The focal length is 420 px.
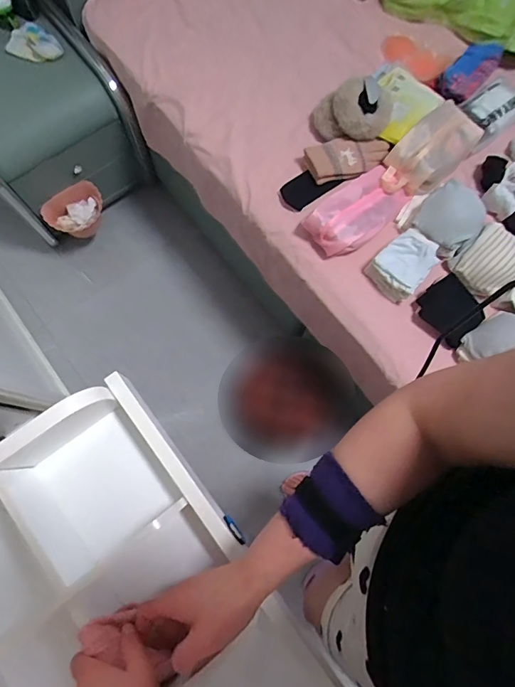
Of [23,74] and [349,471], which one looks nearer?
[349,471]

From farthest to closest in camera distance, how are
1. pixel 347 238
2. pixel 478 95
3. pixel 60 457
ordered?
pixel 478 95 > pixel 347 238 > pixel 60 457

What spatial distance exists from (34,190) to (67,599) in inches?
51.61

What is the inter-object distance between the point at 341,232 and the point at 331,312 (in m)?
0.171

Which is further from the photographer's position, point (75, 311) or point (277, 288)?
point (75, 311)

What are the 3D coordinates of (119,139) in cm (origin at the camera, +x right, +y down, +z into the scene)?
(-41.8, -61.8, 127.3)

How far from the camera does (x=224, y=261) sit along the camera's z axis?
138.1 cm

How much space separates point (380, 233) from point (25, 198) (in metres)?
1.135

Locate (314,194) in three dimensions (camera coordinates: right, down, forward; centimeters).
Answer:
(13.1, -34.6, 97.9)

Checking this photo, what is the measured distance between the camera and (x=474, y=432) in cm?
32.0

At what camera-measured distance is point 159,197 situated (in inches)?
54.20

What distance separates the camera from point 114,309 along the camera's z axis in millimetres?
1498

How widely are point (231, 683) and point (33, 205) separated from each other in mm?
1407

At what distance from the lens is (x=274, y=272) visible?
1057mm

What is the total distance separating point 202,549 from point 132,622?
104 mm

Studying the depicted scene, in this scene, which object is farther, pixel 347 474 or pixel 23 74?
pixel 23 74

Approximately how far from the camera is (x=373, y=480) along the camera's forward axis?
371 millimetres

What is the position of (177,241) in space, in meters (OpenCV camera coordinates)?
(-0.267, -0.341, 1.407)

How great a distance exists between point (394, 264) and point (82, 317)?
1104 mm

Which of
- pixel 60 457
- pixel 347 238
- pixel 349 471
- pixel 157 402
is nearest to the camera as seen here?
pixel 349 471

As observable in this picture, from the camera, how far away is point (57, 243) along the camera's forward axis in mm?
1411

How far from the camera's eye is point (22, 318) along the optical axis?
4.771 feet

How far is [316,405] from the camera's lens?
1311 millimetres
